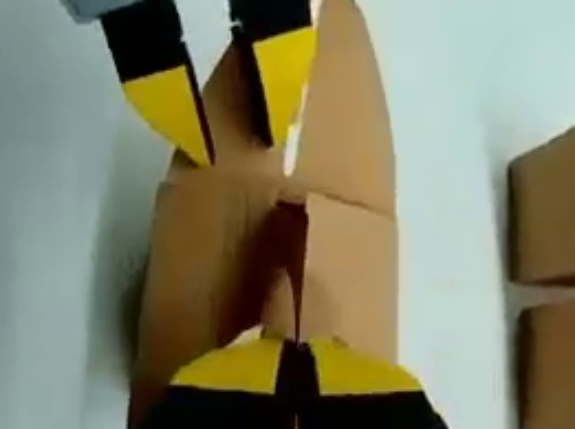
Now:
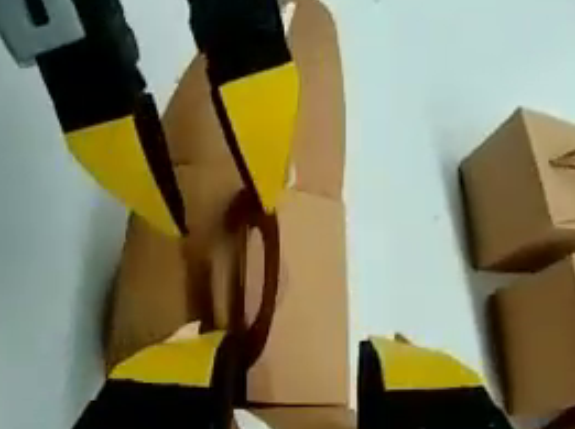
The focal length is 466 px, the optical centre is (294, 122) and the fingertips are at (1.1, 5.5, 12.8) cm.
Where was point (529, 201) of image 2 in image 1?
out of view
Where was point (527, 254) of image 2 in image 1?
[569, 277]
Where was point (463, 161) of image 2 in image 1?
[514, 161]
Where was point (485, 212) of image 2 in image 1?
[533, 224]
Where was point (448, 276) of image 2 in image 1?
[484, 285]
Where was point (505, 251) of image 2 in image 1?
[548, 272]
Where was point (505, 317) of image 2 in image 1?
[534, 339]
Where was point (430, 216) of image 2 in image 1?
[476, 222]
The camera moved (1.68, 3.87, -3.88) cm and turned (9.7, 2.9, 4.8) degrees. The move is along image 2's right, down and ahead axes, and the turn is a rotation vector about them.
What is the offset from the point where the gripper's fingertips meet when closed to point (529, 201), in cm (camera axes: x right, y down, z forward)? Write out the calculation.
Match in image 1: out of view, so can't triangulate
Depth by eye ≈ 27.8 cm
Right of the camera ≈ 15.6 cm
Down from the camera ≈ 5.3 cm
Offset = (right, down, depth) - fingertips = (15.6, 5.3, 27.8) - (1.1, 5.5, 12.8) = (14.5, -0.2, 15.0) cm
Would closing now pinch that exact spot? no
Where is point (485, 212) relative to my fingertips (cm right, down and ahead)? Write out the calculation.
Match in image 1: (533, 224)
Lens distortion: noticeable, but triangulation still works here
Without the rotation = (533, 224) rotated by (-9.7, -2.9, -4.8) degrees = (526, 286)
Shift in y = 286 - 212 = 74 px
Pixels from centre = 286 - 122 = 164 px
Depth = (focal length · move down - pixels from centre · move ahead) / shift = (466 · 3.87 - 164 · (-3.88)) / 74 = (1803.42 - (-636.32)) / 74 = 2439.74 / 74 = 33.0 cm
Right of the camera ≈ 14.6 cm
Down from the camera ≈ 6.9 cm
Offset = (right, down, depth) - fingertips = (14.6, 6.9, 33.0) - (1.1, 5.5, 12.8) = (13.5, 1.4, 20.2) cm
Would closing now pinch that exact spot? no
